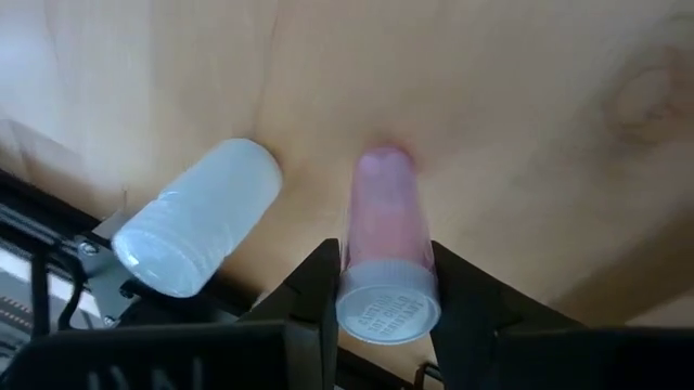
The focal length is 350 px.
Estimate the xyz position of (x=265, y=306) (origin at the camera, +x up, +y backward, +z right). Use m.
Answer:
(-0.020, -0.066, -0.016)

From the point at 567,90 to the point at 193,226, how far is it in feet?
0.394

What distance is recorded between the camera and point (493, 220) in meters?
0.133

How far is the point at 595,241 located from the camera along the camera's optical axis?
0.125m

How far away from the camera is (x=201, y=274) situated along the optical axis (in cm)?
11.5

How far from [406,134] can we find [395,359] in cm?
16.2

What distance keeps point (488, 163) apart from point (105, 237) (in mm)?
213

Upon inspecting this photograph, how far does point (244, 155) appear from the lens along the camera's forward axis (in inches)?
5.52

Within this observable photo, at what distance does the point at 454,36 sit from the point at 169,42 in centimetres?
10.3

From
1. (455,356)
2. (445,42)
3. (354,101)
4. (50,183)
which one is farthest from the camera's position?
(50,183)

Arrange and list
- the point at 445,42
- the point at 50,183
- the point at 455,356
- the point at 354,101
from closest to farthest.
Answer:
the point at 455,356 < the point at 445,42 < the point at 354,101 < the point at 50,183

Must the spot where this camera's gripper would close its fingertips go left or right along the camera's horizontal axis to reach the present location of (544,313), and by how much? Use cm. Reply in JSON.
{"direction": "right", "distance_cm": 2.5}

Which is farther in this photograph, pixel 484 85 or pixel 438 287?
pixel 484 85

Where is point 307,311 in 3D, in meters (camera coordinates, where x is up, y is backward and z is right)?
(-0.021, -0.064, -0.008)

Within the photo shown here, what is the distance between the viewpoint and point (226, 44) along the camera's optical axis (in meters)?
0.123

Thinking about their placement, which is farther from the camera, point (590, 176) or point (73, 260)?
point (73, 260)

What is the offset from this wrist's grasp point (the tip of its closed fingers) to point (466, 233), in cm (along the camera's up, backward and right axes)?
(0.5, -3.2, 3.7)

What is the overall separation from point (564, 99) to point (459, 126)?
0.099 feet

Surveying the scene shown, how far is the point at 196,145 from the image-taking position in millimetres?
160

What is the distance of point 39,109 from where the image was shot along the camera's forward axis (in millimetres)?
181

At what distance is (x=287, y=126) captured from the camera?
0.448 ft

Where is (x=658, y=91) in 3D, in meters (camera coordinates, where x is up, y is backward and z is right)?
(0.028, -0.091, 0.081)

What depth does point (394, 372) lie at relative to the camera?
0.236 metres

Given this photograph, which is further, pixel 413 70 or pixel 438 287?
pixel 413 70

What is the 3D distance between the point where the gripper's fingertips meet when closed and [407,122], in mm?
47

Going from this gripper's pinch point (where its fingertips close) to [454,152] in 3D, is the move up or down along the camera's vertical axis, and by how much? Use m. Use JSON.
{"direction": "up", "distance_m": 0.035}

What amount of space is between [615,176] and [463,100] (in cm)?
5.3
